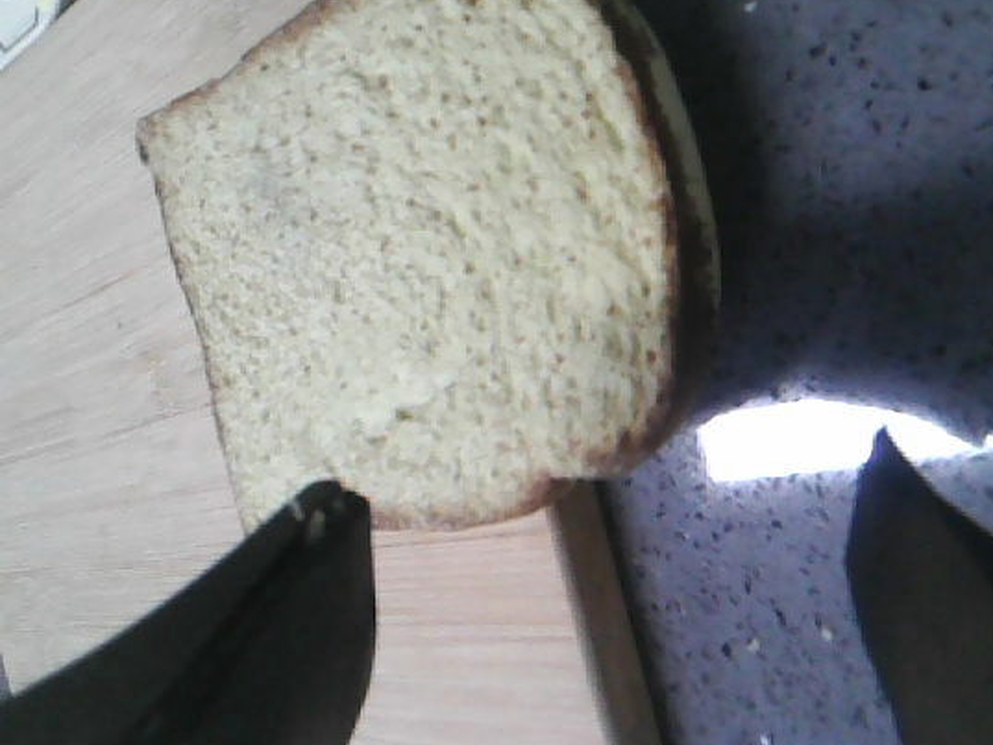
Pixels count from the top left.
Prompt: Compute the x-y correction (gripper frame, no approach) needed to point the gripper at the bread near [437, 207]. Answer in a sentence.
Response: In the gripper's frame, pointing the fingers straight at the bread near [437, 207] calls for a shift of 0.032 m left and 0.024 m up.

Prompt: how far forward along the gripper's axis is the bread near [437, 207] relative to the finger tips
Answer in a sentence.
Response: Depth-wise, along the approach, the bread near [437, 207] lies in front of the fingers by 0.073 m.

